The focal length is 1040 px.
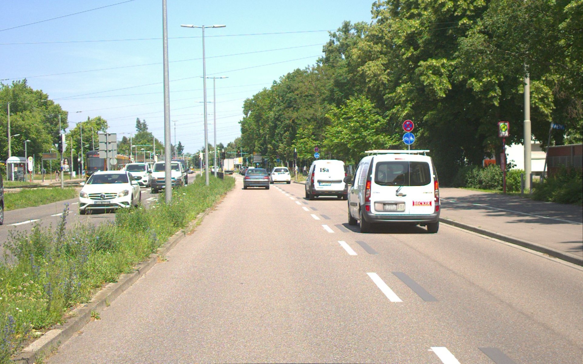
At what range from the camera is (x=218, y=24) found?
2128 inches

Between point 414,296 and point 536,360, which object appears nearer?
point 536,360

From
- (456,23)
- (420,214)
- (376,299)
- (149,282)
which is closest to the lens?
(376,299)

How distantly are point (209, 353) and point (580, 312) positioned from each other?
432 centimetres

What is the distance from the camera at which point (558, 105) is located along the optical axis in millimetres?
53532

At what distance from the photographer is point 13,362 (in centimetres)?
721

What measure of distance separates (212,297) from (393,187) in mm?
10687

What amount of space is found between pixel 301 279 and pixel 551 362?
237 inches

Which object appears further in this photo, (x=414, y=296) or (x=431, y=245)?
(x=431, y=245)

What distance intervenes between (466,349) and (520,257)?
28.6ft

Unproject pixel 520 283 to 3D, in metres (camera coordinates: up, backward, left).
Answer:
(-1.35, -13.37, -2.97)

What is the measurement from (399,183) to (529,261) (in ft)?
20.2

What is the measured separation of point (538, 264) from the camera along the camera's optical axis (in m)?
15.8

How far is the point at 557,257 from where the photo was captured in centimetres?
1682

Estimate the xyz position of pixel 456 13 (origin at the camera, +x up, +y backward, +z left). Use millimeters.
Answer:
(8567, -54259, -8704)

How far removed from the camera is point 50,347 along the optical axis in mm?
8105

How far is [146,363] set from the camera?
26.5 ft

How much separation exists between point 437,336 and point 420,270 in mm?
5776

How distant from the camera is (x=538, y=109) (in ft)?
174

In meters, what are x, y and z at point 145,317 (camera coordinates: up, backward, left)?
(-1.39, -10.46, 1.45)

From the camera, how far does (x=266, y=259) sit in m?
16.7

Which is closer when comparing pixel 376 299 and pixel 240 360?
pixel 240 360

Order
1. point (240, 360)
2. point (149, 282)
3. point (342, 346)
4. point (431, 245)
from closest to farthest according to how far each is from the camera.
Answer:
point (240, 360)
point (342, 346)
point (149, 282)
point (431, 245)
